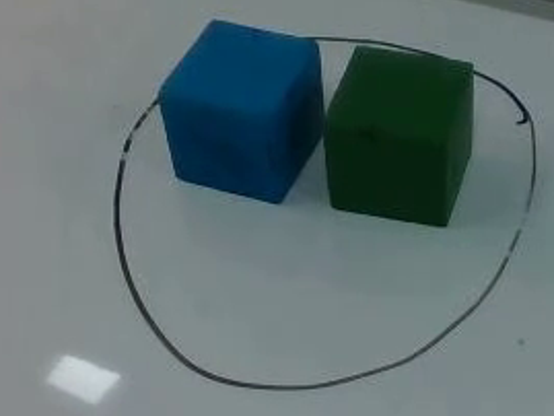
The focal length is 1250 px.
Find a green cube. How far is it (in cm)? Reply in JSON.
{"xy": [398, 136], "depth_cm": 47.4}
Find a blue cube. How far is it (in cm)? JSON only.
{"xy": [241, 99], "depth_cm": 48.7}
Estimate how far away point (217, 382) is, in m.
0.462
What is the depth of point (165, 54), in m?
0.589
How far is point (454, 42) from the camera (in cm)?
59.0
